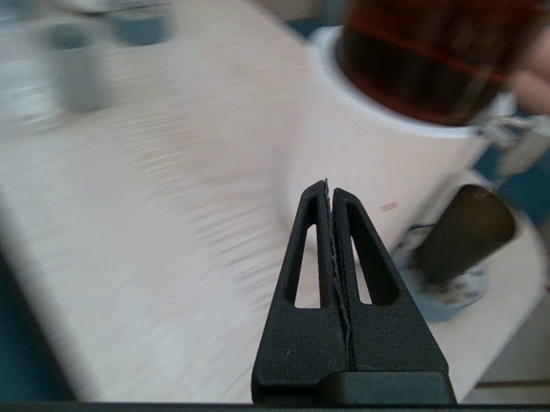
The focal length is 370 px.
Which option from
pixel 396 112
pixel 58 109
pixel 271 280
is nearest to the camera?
pixel 396 112

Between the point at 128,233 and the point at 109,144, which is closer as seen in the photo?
the point at 128,233

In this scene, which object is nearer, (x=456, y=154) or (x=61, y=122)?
(x=456, y=154)

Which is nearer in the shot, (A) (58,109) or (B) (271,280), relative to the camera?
(B) (271,280)

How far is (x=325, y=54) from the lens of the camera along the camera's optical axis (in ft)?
1.22

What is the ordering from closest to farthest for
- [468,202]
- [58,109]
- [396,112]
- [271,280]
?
[396,112] < [468,202] < [271,280] < [58,109]

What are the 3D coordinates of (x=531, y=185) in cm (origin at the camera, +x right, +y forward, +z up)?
(82.0, 114.4, 6.5)

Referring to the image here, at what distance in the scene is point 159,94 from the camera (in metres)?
0.68

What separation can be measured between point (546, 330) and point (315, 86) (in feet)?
4.70

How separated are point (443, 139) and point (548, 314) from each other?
1407mm

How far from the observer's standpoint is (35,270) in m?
0.45

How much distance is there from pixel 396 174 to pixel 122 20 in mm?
643

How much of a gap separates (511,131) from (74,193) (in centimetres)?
53.2

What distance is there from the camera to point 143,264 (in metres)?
0.47

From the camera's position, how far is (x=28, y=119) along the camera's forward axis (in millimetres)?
567

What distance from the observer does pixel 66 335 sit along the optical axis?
0.41m

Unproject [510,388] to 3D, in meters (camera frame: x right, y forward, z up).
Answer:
(0.703, 1.063, -0.545)

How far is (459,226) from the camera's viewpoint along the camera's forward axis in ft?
1.22

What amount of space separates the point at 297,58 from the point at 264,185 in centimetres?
38.8

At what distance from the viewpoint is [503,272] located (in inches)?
21.10

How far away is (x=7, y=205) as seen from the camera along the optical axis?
50.0 cm

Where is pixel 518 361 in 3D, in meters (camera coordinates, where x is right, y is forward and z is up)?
(0.820, 1.198, -0.525)

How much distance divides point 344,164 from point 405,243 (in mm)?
165
